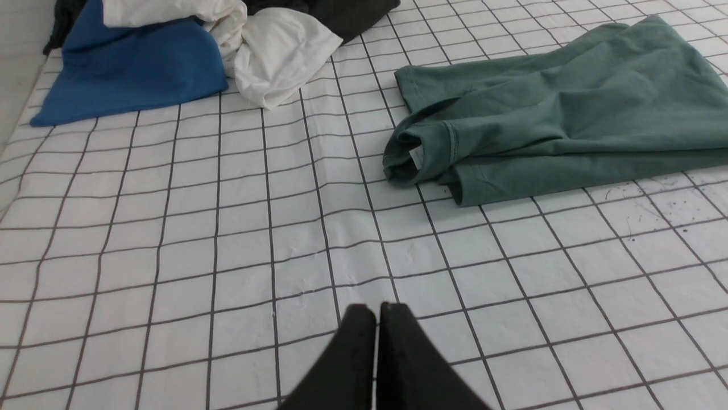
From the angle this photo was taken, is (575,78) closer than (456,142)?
No

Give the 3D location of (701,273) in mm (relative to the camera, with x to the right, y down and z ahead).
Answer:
(255, 47, 392)

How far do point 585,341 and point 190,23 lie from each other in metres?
0.54

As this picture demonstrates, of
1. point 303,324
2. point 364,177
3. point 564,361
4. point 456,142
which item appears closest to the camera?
point 564,361

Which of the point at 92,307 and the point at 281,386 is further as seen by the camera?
the point at 92,307

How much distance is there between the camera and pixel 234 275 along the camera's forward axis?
42.1 cm

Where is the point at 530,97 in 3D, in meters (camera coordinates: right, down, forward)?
(0.168, -0.116, 0.524)

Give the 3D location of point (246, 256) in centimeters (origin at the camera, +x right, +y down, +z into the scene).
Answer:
(-10.1, 3.8, 43.6)

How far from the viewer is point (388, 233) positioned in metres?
0.44

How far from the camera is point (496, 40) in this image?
0.68m

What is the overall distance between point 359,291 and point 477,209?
0.443 feet

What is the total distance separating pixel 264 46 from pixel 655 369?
52.5 cm

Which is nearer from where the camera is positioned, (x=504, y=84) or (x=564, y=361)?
(x=564, y=361)

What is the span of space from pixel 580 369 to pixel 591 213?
15.3 centimetres

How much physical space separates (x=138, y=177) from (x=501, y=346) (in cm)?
38.6

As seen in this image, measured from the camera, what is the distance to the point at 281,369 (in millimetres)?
358

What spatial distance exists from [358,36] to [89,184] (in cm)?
39.1

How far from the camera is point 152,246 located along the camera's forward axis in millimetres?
451

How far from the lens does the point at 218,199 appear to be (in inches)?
19.31

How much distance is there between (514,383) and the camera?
0.34 meters

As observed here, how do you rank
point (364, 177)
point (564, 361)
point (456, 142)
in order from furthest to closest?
1. point (364, 177)
2. point (456, 142)
3. point (564, 361)

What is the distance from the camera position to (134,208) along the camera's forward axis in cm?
48.8

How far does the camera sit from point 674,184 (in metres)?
0.46
